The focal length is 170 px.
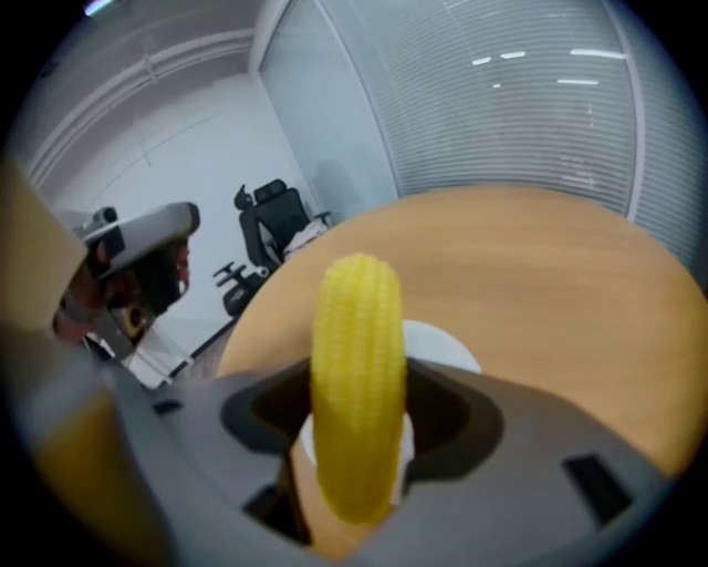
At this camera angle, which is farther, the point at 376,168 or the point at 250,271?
the point at 250,271

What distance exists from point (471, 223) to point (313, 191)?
1717 millimetres

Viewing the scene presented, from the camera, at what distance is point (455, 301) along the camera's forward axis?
0.547 ft

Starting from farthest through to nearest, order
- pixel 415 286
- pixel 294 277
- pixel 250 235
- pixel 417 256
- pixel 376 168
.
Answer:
1. pixel 250 235
2. pixel 376 168
3. pixel 294 277
4. pixel 417 256
5. pixel 415 286

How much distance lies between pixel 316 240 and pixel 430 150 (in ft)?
2.13

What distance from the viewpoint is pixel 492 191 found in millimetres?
430

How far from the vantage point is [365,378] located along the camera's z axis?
70mm

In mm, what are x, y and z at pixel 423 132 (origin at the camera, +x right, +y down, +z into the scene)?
(294, -650, 565)

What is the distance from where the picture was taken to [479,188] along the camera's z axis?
1.599ft

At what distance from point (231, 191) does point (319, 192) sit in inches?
36.13

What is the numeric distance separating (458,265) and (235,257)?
2008 millimetres

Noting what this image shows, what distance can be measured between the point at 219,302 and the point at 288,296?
6.358ft

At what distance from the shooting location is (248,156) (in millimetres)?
1322

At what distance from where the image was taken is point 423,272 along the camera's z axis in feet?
0.74

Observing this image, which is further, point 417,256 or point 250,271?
point 250,271

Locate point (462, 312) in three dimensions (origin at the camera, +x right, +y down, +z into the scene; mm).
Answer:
(108, 34, 152)

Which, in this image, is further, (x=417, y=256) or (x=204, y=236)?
(x=204, y=236)

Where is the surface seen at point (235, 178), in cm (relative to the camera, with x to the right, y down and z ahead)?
(-123.7, -103.1, 133.3)

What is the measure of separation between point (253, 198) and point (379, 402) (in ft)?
6.48

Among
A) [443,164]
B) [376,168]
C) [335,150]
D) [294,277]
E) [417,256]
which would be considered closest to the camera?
[417,256]

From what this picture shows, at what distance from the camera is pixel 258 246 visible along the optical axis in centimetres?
122.6

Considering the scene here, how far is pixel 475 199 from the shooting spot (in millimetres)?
399

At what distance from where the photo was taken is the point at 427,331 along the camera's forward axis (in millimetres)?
143
